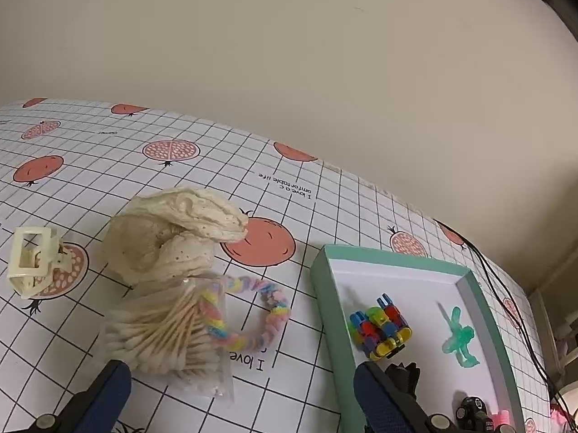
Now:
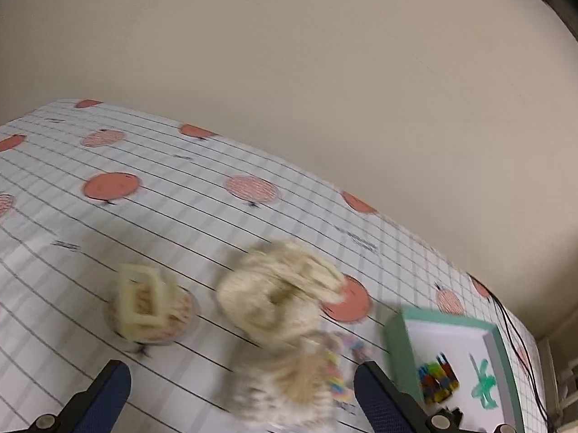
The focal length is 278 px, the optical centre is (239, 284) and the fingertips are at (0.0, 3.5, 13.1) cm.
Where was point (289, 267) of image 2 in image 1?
[170, 205]
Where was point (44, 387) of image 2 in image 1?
out of view
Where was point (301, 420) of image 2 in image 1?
[168, 368]
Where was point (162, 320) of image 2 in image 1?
[42, 272]
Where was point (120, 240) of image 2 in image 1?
[34, 213]
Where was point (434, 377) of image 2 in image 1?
[375, 323]
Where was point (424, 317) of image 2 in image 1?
[363, 256]
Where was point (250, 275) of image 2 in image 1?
[131, 220]
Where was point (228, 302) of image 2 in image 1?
[109, 249]
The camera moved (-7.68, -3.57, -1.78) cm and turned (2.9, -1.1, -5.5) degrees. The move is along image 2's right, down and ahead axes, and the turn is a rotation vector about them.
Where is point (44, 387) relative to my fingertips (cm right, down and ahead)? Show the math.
Match in image 1: out of view, so can't triangulate
Estimated depth ≈ 13.7 cm
Right of the camera ≈ -12.5 cm
Down from the camera ≈ 6.6 cm
From the fingertips = (right, down, depth) - fingertips = (-12.5, 6.6, 13.7) - (0.0, 3.5, 13.1) = (-12.5, 3.1, 0.6) cm
If I closed now, would that point be between the fingertips? no
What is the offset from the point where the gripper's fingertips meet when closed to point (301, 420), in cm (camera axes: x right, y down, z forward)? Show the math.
Match in image 1: (168, 368)
Lens distortion: too large to triangulate
Estimated depth ≈ 15.0 cm
Right of the camera ≈ 3.7 cm
Down from the camera ≈ 8.2 cm
From the fingertips = (right, down, depth) - fingertips = (3.7, 8.2, 15.0) - (0.0, 3.5, 13.1) = (3.7, 4.7, 1.9) cm
If I closed now, would that point be between the fingertips? no
